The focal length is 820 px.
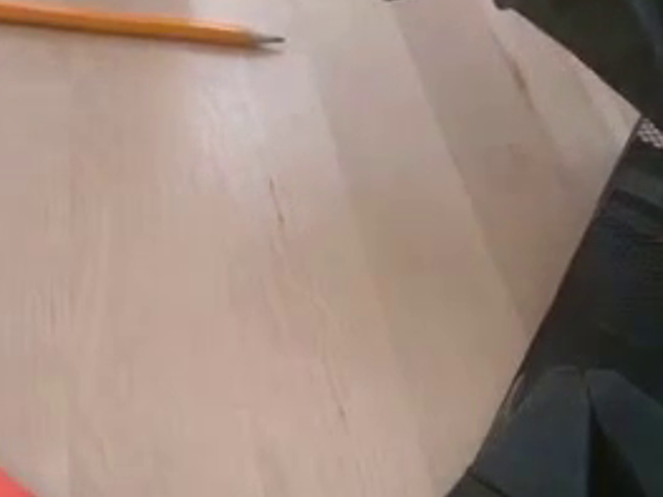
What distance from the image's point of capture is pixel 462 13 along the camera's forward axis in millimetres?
416

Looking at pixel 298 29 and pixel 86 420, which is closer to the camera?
pixel 86 420

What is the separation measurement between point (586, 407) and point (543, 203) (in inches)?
9.72

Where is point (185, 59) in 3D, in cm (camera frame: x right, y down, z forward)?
(-5.6, -7.6, 35.5)

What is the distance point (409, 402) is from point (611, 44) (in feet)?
0.481

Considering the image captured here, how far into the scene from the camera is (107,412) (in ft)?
0.783

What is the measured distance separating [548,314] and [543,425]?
0.655ft

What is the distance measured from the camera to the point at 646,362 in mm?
266

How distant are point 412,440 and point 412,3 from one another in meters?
0.249

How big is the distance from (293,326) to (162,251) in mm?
50

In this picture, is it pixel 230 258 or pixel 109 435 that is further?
pixel 230 258

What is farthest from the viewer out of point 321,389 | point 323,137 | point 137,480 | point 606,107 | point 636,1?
point 606,107

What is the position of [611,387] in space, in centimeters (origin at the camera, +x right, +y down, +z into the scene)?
(3.3, 1.6, 9.1)

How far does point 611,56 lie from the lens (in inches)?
11.25

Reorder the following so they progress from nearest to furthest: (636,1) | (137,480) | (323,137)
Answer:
1. (137,480)
2. (636,1)
3. (323,137)

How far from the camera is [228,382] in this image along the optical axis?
0.816ft

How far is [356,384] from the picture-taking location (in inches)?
9.94

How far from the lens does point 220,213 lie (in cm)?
29.6

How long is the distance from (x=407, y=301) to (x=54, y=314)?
106 millimetres

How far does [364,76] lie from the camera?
0.365 metres

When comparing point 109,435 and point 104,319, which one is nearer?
point 109,435

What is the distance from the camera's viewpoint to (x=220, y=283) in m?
0.275

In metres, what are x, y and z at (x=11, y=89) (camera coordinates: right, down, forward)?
(-0.112, -0.057, 0.327)
